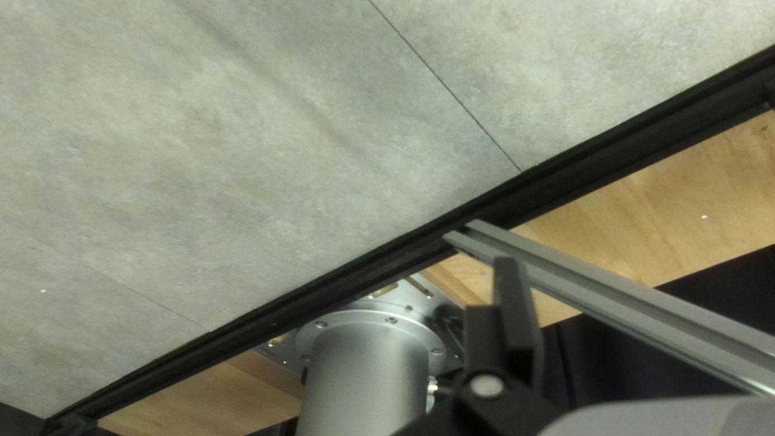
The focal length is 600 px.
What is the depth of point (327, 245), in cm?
41.3
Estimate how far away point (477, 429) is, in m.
0.101
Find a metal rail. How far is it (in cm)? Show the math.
Position in the image: (629, 305)
Opposite edges: (645, 341), (664, 292)
Span in pixels = √((664 - 645)² + (341 - 292)²) = 53 px
Actual span ≈ 2.2 cm
Distance = focal length × actual span / span in pixels = 600 × 2.2 / 53 = 24.9 cm
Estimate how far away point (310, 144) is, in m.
0.344
